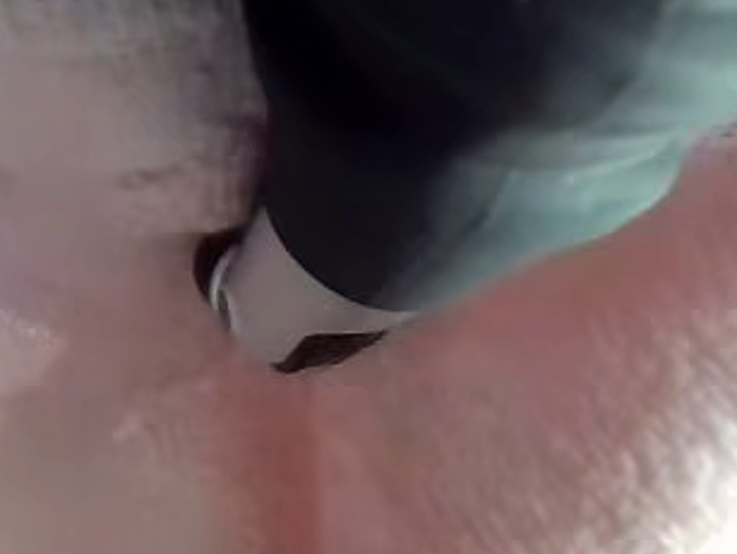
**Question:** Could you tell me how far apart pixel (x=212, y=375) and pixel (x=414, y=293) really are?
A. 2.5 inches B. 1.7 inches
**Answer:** A

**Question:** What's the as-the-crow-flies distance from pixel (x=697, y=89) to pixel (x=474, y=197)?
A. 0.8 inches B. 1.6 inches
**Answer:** A

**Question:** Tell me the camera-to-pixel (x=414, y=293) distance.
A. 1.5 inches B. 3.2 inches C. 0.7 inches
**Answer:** B

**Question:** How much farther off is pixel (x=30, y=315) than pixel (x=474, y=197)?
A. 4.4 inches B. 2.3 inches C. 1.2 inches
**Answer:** B

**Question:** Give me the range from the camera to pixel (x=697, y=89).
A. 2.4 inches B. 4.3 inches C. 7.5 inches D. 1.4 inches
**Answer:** A

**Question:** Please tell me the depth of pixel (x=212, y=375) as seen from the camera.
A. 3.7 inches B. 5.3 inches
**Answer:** B

